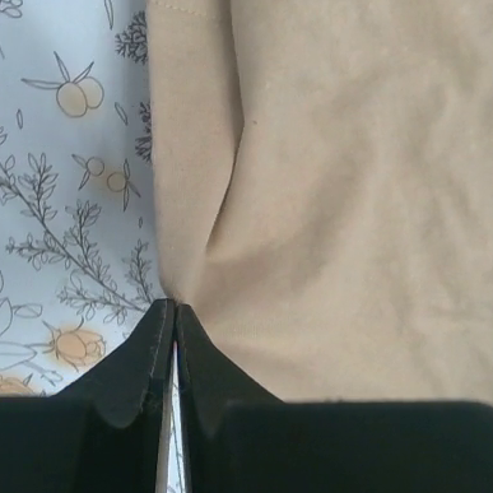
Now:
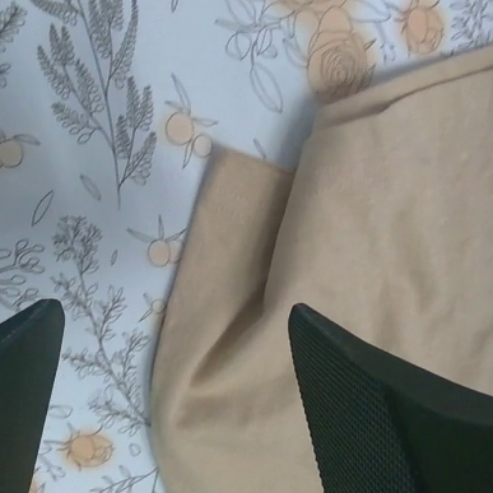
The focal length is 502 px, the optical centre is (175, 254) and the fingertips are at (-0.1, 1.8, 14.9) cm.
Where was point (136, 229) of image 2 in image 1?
[33, 77]
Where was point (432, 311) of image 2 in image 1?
[481, 88]
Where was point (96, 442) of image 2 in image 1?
[83, 337]
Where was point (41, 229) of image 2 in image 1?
out of view
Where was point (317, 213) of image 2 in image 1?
out of view
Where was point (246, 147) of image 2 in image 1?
out of view
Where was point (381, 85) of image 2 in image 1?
out of view
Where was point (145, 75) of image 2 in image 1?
out of view
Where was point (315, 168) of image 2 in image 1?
out of view
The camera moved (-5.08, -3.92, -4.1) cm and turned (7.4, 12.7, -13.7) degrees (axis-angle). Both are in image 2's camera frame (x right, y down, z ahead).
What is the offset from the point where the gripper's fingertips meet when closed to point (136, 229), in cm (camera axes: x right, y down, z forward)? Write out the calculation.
Match in image 1: (33, 77)
Lens distortion: small
With the camera's turn undone = (33, 77) rotated by (-7.4, -12.7, 13.7) degrees = (-45, 93)
Parallax in x = -45 - 136 = -181 px
Pixels from centre = -45 - 175 = -220 px
Depth = (focal length × move right - pixels from centre × move ahead) / parallax = (502 × (-5.08) - (-220) × (-4.1)) / (-181) = (-2550.16 - 902) / (-181) = -3452.16 / (-181) = 19.1 cm
Right of the camera = (x - centre x) × depth / focal length = (136 - 175) × 19.1 / 502 = -1.5 cm
Down from the camera = (y - centre y) × depth / focal length = (229 - 254) × 19.1 / 502 = -1.0 cm
Offset = (right, down, depth) - fingertips = (-1.5, -1.0, 19.1) - (-0.1, 1.8, 14.9) = (-1.4, -2.8, 4.2) cm
Between the fingers? no
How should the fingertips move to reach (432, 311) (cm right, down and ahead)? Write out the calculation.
Match in image 1: (481, 88)
Lens distortion: small
With the camera's turn undone = (481, 88) rotated by (-7.4, -12.7, 13.7) degrees = (359, 225)
Parallax in y = 225 - 311 = -86 px
Pixels from centre = 225 - 254 = -29 px
Depth = (focal length × move down - pixels from centre × move ahead) / parallax = (502 × (-3.92) - (-29) × (-4.1)) / (-86) = (-1967.84 - 118.9) / (-86) = -2086.74 / (-86) = 24.3 cm
Right of the camera ≈ 12.6 cm
Down from the camera ≈ 2.8 cm
Offset = (right, down, depth) - fingertips = (12.6, 2.8, 24.3) - (-0.1, 1.8, 14.9) = (12.7, 1.0, 9.4) cm
Between the fingers? no
